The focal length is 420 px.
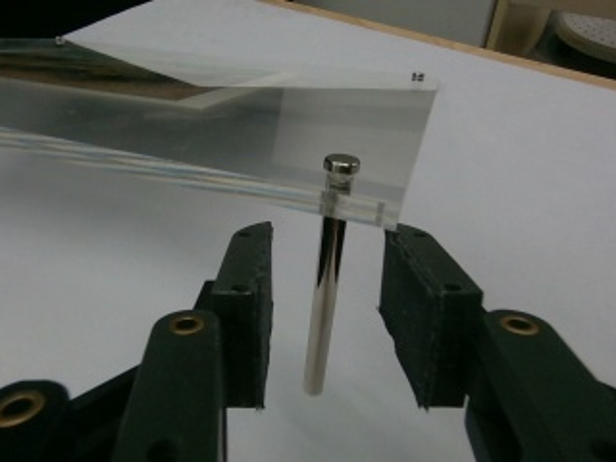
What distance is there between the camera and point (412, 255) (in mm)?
88

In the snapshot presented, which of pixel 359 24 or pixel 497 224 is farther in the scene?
pixel 359 24

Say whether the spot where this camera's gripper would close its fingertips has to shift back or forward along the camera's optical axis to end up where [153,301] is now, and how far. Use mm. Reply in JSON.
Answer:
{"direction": "forward", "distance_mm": 61}

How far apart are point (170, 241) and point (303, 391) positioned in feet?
0.316

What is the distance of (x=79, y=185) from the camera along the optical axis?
229 millimetres

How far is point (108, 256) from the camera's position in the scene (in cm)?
19.1

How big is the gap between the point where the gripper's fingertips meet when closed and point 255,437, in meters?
0.069

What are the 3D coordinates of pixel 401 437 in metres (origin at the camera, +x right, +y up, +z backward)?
(0.030, -0.066, -0.134)

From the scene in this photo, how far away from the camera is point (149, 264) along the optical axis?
18.7cm

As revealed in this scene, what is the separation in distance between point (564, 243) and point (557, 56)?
5.472 ft

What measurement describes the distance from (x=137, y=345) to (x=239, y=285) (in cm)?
10.6

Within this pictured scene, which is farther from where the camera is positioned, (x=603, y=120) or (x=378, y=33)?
(x=378, y=33)

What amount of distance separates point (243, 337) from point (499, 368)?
0.137 feet

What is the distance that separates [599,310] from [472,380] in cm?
12.2

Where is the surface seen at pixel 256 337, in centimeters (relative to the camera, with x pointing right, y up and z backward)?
(-0.9, -1.9, -7.5)

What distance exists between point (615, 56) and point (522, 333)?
5.664ft

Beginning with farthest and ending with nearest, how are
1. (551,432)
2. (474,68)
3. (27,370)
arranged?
1. (474,68)
2. (27,370)
3. (551,432)

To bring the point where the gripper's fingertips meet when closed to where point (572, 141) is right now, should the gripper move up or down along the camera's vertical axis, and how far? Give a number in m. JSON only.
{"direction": "up", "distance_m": 0.057}

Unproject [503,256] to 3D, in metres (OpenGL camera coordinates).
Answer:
(0.084, -0.011, -0.184)

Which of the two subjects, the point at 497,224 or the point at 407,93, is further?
the point at 407,93

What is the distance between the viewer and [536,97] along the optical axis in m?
0.273

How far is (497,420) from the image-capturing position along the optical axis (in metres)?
0.066

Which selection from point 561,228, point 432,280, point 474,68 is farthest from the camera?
point 474,68

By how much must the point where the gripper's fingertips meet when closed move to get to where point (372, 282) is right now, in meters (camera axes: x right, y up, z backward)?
(0.022, -0.015, -0.064)

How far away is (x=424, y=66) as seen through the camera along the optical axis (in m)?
0.309

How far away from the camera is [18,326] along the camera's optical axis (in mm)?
167

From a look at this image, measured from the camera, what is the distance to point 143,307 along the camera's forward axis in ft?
0.563
